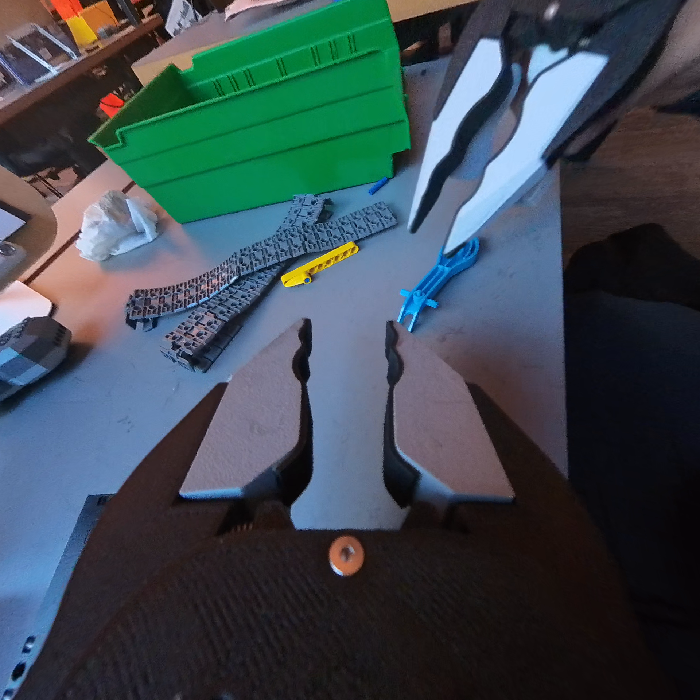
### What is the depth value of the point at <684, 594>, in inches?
It's 7.0 in away.

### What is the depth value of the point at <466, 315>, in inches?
It's 7.7 in away.

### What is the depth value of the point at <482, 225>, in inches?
It's 6.9 in away.

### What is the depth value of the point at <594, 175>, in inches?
It's 45.9 in away.

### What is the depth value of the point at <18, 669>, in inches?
It's 5.0 in away.

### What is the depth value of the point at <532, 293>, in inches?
It's 7.6 in away.

